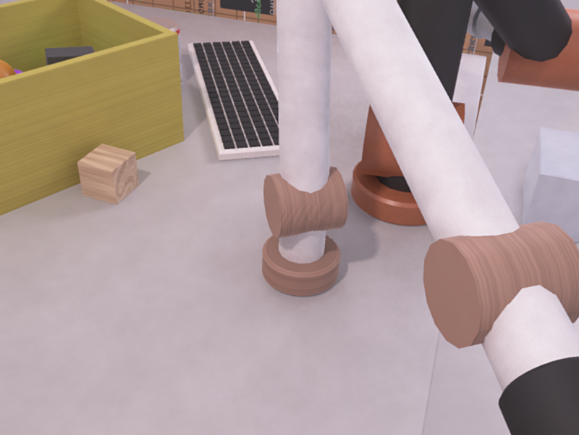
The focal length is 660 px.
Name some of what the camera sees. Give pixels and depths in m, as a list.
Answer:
- keyboard (237, 98): 1.107 m
- cube (108, 173): 0.847 m

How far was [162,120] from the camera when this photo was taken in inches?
38.20

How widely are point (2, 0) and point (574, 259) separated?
1539mm

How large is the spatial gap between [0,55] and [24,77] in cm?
26.7

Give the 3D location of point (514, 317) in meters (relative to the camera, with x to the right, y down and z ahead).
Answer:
(0.128, 0.057, 0.377)

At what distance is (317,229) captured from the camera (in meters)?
0.710

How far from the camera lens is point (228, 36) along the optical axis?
4.534 feet

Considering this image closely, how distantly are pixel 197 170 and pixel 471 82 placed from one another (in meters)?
0.586

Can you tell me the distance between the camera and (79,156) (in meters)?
0.893

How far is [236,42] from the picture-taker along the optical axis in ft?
4.304

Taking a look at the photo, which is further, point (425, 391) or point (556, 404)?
point (425, 391)

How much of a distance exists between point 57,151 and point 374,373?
500mm

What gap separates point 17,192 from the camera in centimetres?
84.9

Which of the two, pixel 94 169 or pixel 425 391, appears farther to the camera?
pixel 94 169

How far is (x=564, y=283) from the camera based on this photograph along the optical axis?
0.393 meters

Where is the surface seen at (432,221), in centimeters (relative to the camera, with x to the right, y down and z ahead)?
(9.4, 0.3, 43.4)

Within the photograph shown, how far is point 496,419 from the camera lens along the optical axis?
141.3cm

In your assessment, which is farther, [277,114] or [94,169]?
[277,114]
